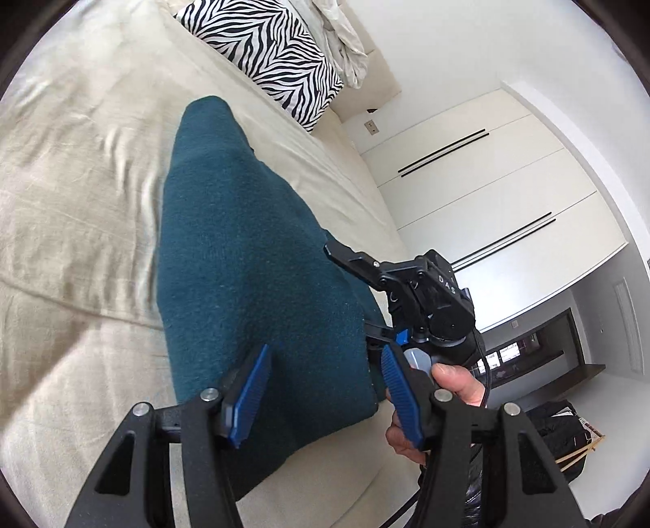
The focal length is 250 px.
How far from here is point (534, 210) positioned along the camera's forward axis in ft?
4.467

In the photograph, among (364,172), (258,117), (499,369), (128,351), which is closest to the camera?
(128,351)

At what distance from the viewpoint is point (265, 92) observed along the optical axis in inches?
20.06

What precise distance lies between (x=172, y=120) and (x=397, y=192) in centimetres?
212.0

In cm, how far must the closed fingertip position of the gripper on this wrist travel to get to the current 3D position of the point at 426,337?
11.4

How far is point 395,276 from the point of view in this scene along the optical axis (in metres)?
0.203

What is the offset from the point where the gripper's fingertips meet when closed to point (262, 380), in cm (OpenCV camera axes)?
(-2.6, 0.6, -3.6)

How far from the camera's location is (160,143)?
170 mm

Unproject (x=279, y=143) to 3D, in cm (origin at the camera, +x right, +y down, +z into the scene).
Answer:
(-8.7, -26.0, 41.5)

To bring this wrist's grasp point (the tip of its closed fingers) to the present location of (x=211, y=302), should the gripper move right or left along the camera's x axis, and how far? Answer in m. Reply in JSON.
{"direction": "left", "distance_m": 0.058}

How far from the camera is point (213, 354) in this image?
0.106 meters

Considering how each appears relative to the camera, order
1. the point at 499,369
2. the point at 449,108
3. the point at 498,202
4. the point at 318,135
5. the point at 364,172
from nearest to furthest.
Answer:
the point at 318,135 < the point at 364,172 < the point at 498,202 < the point at 449,108 < the point at 499,369

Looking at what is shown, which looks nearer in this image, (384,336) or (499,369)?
(384,336)

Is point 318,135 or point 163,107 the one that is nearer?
point 163,107

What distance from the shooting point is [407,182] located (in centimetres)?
201.5

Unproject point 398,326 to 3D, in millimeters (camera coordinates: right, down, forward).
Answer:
(67, 41, 220)

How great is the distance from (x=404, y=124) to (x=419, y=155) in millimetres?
399

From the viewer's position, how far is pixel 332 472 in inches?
7.07

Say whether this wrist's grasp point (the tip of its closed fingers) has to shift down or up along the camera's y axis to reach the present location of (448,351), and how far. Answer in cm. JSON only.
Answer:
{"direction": "down", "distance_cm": 2.8}

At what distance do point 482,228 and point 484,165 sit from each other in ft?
1.975

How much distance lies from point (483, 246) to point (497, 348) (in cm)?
200.3

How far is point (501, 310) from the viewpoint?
144.3cm

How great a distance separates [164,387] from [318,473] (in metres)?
0.147

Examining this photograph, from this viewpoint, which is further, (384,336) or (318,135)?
(318,135)

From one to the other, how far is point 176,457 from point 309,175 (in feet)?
1.633

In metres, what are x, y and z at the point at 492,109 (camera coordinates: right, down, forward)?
(1.652, -1.704, 1.601)

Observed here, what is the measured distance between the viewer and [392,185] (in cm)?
208.7
